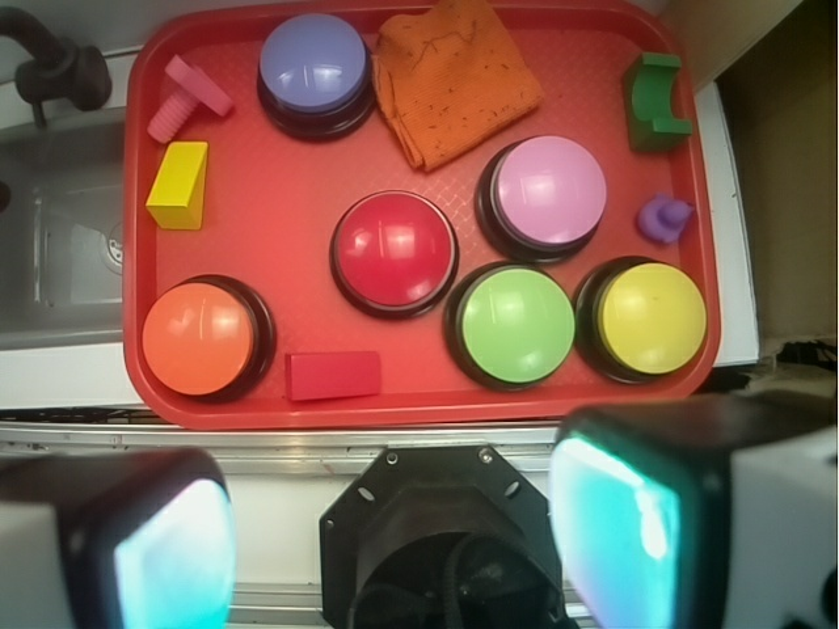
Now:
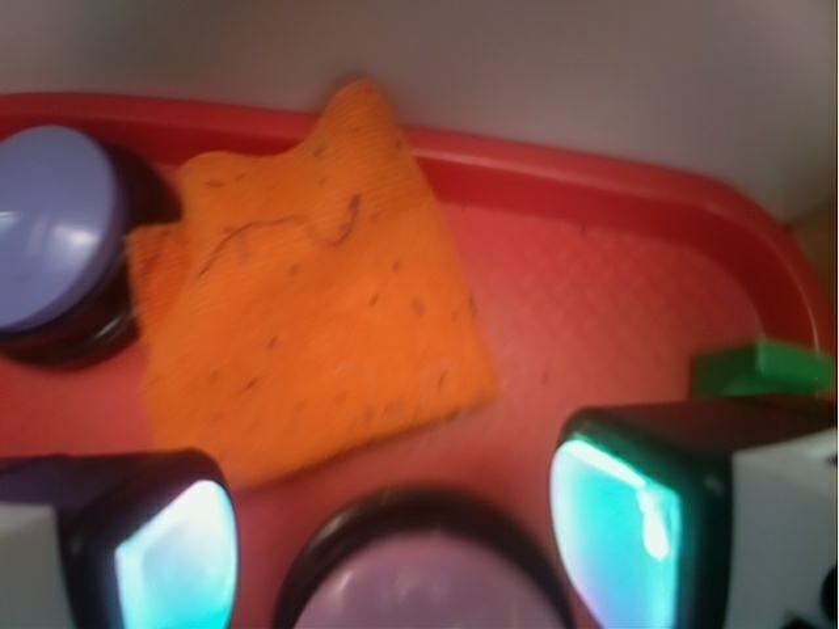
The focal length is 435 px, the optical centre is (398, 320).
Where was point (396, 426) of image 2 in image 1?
[506, 118]
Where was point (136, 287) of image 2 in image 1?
[380, 82]
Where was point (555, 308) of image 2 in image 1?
[556, 68]
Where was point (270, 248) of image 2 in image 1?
[445, 47]
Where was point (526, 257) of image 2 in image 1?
[538, 48]
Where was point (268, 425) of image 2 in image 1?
[455, 126]
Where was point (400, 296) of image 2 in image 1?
[497, 61]
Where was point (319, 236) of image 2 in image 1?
[463, 39]
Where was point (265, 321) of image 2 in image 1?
[447, 79]
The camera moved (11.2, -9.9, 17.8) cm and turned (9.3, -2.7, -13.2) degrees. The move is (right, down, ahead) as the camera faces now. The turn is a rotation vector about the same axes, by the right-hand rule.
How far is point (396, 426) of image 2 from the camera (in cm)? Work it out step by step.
Same point in image 1: (506, 118)
Lens distortion: small
With the camera's turn undone = (506, 118) rotated by (-9.3, 2.7, 13.2) degrees = (555, 226)
Disparity in y = 226 - 426 = -200 px
Pixels from centre = 226 - 320 = -94 px
Depth = (focal length * move down - pixels from centre * move ahead) / disparity = (435 * (-9.9) - (-94) * 17.8) / (-200) = (-4306.5 - (-1673.2)) / (-200) = -2633.3 / (-200) = 13.2 cm
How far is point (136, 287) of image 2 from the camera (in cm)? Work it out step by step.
Same point in image 1: (380, 82)
Lens distortion: small
With the camera's turn undone = (380, 82) rotated by (-9.3, 2.7, 13.2) degrees = (444, 170)
Disparity in x = 444 - 136 = 308 px
Pixels from centre = 444 - 398 = 46 px
Depth = (focal length * move right - pixels from centre * move ahead) / disparity = (435 * 11.2 - 46 * 17.8) / 308 = (4872 - 818.8) / 308 = 4053.2 / 308 = 13.2 cm
